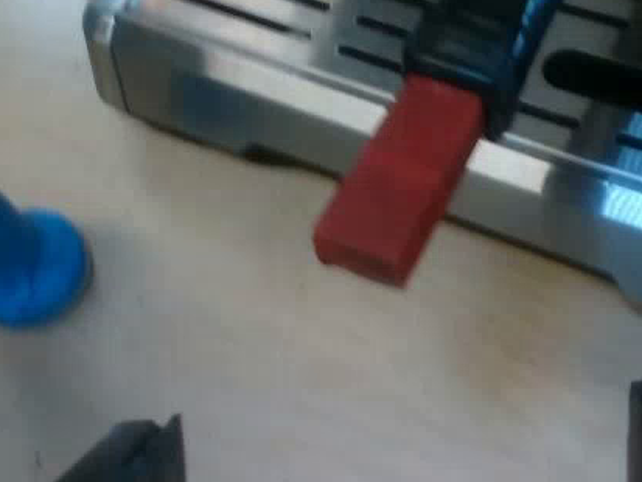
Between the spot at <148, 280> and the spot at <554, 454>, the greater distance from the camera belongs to the spot at <148, 280>.
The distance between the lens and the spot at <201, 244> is 40.1 cm.
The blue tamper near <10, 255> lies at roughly 37.4 cm from the camera.
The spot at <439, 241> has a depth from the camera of 38.0 cm.
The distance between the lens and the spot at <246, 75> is 37.0 cm.
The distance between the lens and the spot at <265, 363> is 36.9 cm.
